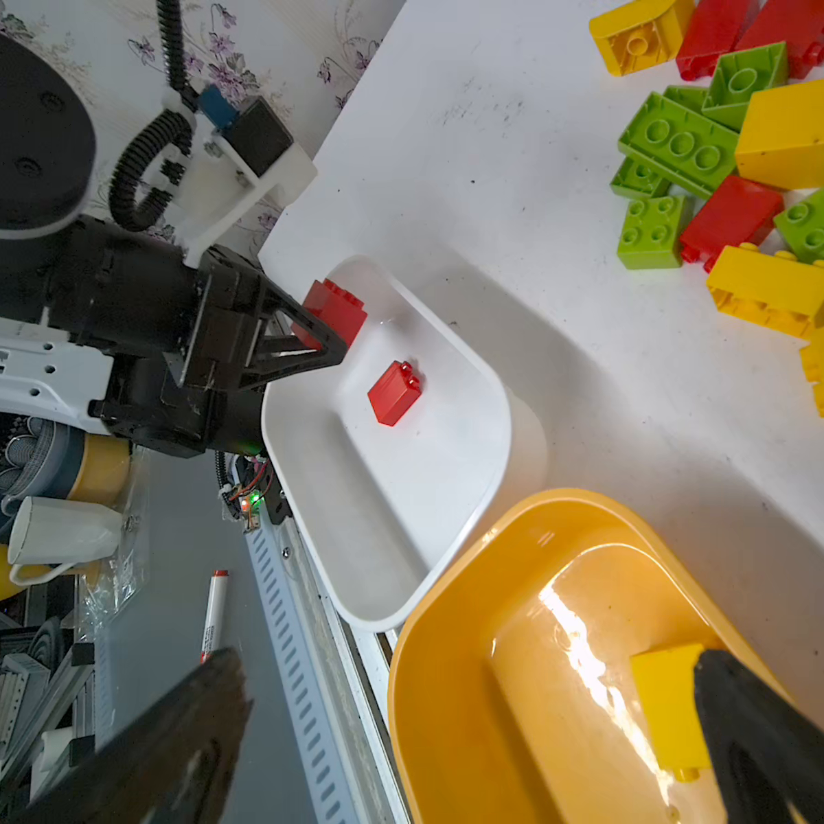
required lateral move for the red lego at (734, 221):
Right.
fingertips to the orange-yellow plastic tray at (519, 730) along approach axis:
90 mm.
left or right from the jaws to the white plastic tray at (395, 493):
Left.
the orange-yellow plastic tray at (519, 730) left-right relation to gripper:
Right.
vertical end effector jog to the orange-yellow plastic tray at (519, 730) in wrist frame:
174 mm down.
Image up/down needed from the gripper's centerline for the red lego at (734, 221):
Up.
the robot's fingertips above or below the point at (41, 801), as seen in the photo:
Above.
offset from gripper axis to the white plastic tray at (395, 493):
51 mm left, then 128 mm down.
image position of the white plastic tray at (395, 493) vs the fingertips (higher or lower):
Higher.
